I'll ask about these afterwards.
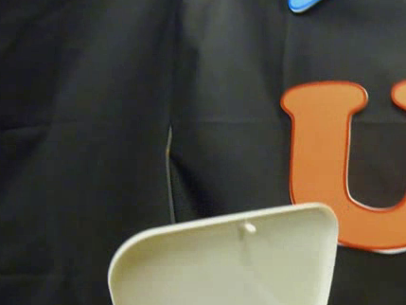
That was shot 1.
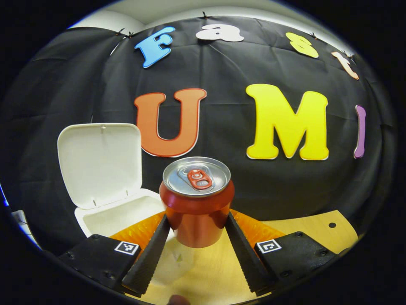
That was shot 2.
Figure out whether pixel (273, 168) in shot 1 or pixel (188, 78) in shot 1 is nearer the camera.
pixel (273, 168) in shot 1

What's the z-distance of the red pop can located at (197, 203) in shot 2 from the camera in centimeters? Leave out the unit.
8.9

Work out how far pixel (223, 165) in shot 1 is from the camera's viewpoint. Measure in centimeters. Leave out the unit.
59.2

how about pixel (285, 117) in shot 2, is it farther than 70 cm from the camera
No.

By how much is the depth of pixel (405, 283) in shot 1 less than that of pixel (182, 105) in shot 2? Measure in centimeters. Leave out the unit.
13.9

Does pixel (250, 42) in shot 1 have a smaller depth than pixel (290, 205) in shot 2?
No.

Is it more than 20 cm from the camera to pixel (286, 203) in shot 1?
Yes.

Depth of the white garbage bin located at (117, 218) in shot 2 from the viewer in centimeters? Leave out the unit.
23.5

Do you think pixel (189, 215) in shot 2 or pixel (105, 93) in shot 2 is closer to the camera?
pixel (189, 215) in shot 2

